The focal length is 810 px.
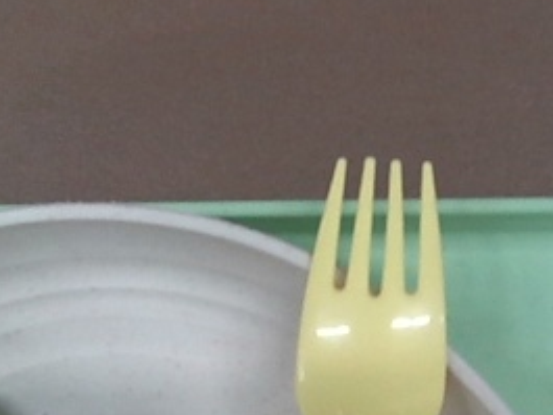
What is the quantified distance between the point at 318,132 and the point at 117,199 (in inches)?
1.84

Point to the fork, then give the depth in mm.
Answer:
(370, 363), 138 mm

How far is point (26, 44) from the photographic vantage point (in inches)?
7.68

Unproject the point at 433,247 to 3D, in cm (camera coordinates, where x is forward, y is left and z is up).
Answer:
(14.5, -2.8, -0.7)

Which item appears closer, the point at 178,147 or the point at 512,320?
the point at 512,320

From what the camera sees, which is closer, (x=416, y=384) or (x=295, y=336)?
(x=416, y=384)

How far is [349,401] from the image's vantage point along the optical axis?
139 mm

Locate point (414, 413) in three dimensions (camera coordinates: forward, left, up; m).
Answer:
(0.138, -0.024, -0.036)

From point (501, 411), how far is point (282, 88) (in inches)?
3.40

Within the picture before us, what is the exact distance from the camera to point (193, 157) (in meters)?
0.184

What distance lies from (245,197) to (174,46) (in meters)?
0.038

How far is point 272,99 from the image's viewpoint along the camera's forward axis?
18.4 cm

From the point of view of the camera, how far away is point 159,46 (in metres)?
0.190

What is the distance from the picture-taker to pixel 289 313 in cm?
16.0

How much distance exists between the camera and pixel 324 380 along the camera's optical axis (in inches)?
5.52

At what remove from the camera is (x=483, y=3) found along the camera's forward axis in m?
0.181

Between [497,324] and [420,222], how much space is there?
33 mm

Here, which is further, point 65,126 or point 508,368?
point 65,126
